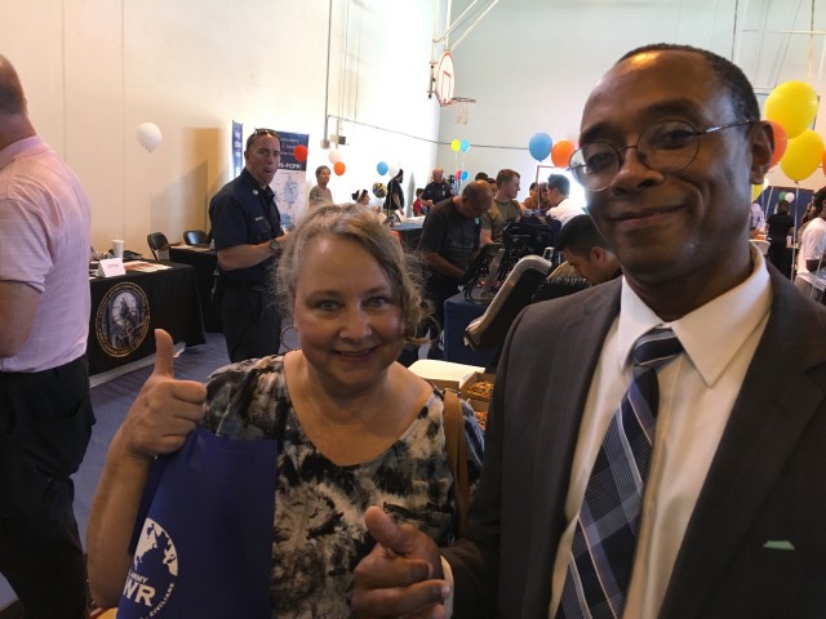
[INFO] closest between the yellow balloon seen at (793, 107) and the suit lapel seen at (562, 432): suit lapel
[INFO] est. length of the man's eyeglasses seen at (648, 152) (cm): 17.1
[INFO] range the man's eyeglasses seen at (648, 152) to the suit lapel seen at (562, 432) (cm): 27.7
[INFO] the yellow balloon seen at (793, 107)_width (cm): 25.8
